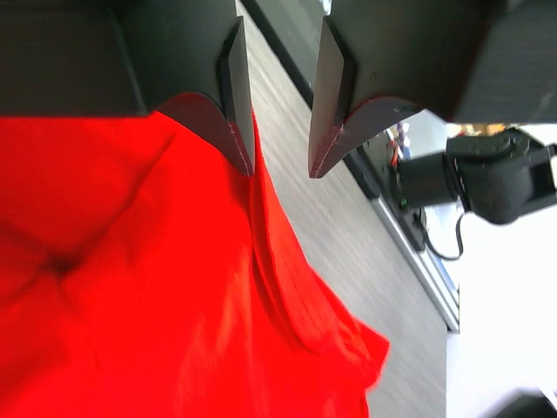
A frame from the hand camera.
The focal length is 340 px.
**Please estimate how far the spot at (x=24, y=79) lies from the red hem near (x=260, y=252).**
roughly 15.9cm

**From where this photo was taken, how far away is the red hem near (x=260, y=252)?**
roughly 18.7cm

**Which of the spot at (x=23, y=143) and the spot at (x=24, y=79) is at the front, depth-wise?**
the spot at (x=24, y=79)

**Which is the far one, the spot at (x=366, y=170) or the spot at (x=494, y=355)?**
the spot at (x=494, y=355)

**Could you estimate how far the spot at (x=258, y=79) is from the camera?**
roughly 24.4cm

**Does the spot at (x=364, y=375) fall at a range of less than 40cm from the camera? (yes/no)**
yes

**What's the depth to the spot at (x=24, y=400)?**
roughly 9.7cm

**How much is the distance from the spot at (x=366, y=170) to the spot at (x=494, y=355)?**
roughly 39.9cm

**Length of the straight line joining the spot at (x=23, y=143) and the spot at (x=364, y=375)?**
roughly 26.0cm

